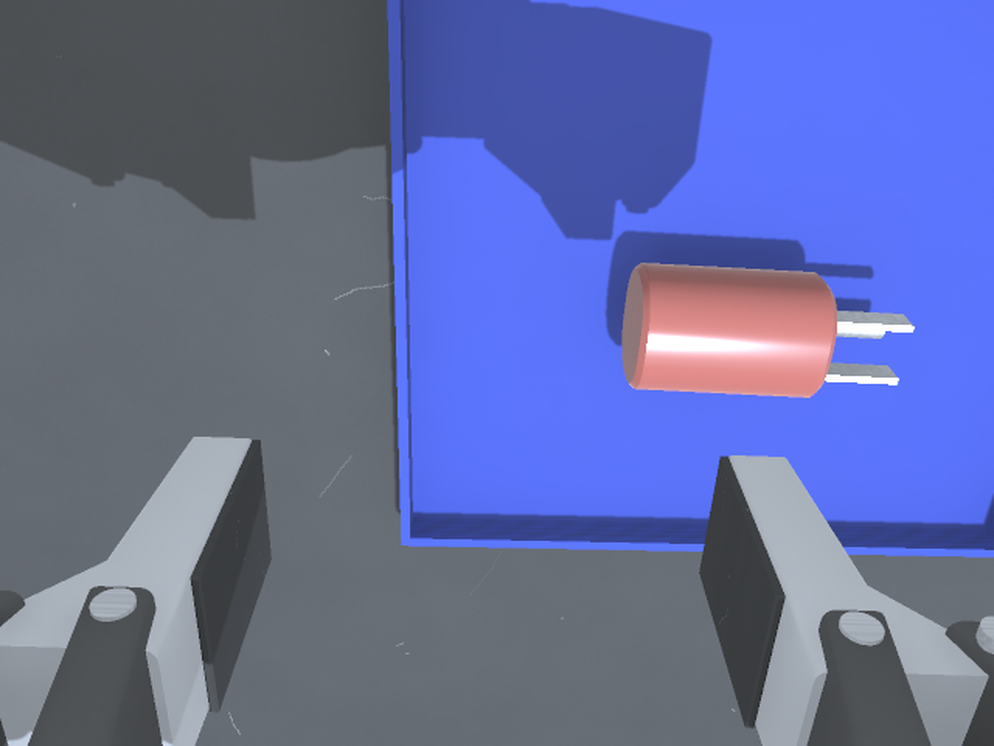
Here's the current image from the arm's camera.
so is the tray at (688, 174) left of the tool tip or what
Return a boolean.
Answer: False
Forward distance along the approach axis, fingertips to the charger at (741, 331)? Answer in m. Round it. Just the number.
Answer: 0.06
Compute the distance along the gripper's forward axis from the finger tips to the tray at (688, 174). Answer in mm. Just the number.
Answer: 88
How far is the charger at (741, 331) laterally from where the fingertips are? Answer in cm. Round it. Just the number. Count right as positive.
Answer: +5
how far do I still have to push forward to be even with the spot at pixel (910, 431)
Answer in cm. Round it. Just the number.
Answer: 9
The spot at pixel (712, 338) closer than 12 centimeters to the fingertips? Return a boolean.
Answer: True
